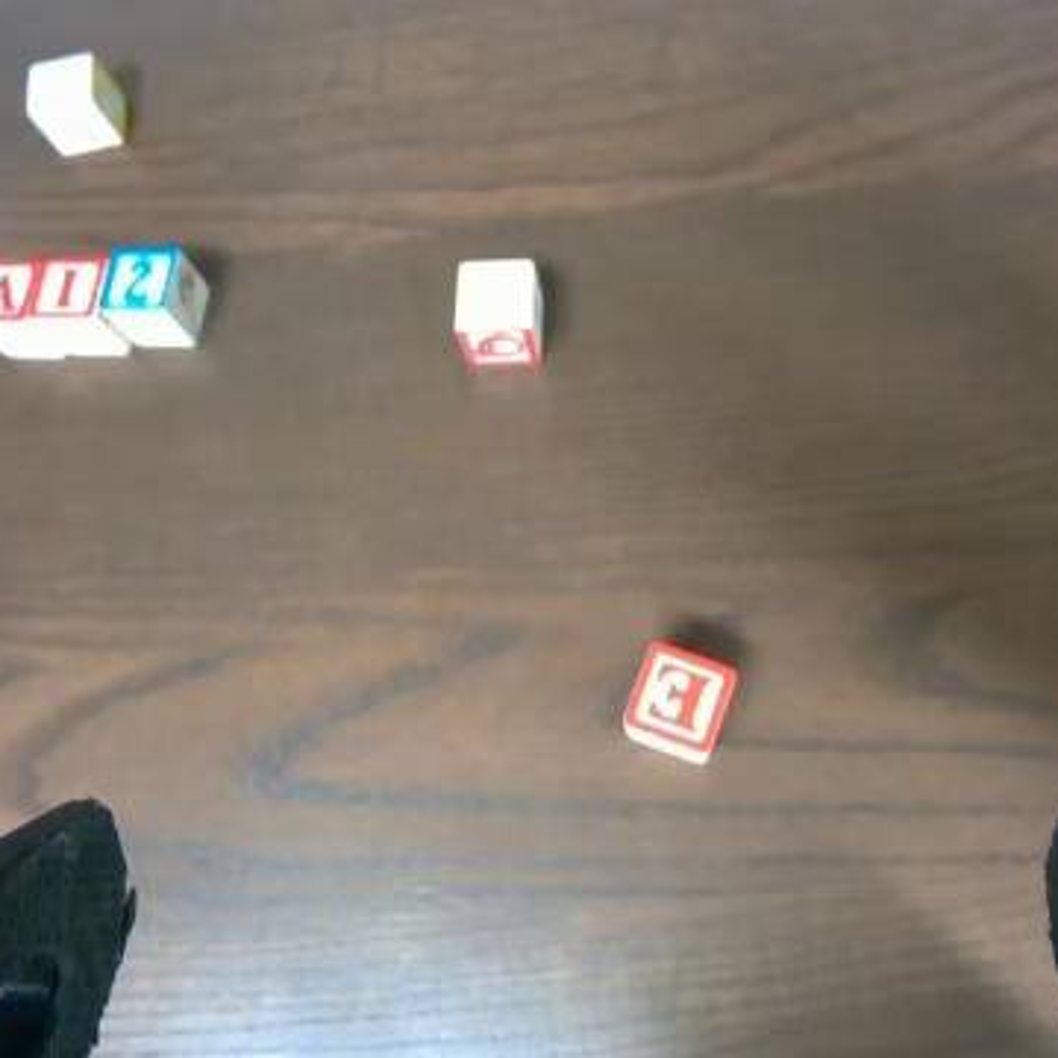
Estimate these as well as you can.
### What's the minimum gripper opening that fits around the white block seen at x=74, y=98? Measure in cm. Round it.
4 cm

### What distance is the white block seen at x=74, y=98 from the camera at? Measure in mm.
Its depth is about 425 mm.

